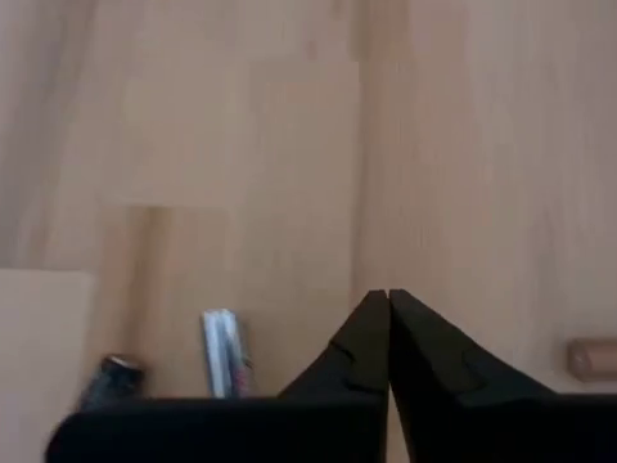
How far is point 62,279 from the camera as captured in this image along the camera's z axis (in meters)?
0.16

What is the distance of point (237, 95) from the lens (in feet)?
0.56

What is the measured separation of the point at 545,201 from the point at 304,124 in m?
0.10

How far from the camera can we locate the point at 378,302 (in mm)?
93

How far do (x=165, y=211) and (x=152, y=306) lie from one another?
0.04m

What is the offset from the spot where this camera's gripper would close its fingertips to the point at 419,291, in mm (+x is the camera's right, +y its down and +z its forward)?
(19, 1, 38)

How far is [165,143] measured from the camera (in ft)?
0.55

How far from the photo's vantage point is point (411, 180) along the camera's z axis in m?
0.16

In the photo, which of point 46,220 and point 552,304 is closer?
point 552,304

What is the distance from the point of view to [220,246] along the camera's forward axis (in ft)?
0.51

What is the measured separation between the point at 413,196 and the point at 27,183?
14.7cm

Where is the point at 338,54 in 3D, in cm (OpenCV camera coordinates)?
(1.3, -7.3, 17.1)

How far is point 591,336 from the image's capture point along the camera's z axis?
13.6 centimetres

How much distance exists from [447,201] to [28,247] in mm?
156

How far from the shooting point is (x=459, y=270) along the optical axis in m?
0.15

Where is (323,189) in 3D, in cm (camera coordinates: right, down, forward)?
(0.6, -1.6, 15.8)

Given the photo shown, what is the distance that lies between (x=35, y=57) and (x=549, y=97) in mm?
211

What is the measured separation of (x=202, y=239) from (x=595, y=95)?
0.543 feet

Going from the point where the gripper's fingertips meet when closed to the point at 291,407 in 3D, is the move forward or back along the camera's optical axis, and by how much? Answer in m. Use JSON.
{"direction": "back", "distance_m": 0.073}

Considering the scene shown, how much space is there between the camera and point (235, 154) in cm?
16.5

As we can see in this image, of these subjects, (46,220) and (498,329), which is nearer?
(498,329)

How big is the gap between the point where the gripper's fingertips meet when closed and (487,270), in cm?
5.8

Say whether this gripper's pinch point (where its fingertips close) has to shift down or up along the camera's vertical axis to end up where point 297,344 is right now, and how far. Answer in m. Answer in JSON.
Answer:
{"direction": "down", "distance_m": 0.019}

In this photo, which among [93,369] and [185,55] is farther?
[185,55]

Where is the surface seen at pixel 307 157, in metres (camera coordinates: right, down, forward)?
(0.000, -0.028, 0.162)
